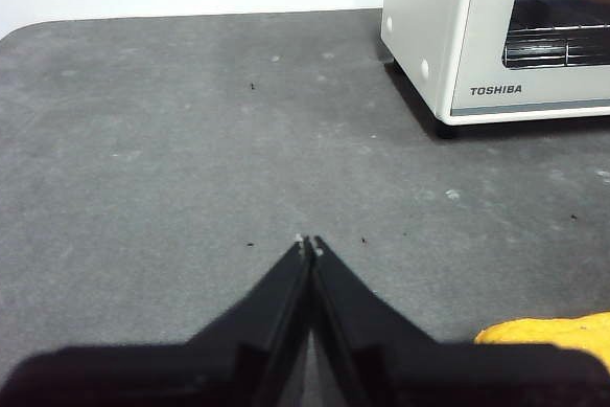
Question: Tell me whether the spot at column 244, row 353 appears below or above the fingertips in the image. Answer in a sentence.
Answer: The spot at column 244, row 353 appears below the fingertips in the image.

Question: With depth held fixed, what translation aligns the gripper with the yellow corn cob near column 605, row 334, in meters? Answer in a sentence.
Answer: You point straight at the yellow corn cob near column 605, row 334 after moving 0.127 meters to the right and 0.073 meters down.

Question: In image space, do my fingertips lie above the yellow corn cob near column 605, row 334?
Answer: Yes.

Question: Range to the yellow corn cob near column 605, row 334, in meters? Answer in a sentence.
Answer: The z-distance from the camera to the yellow corn cob near column 605, row 334 is 0.206 meters.

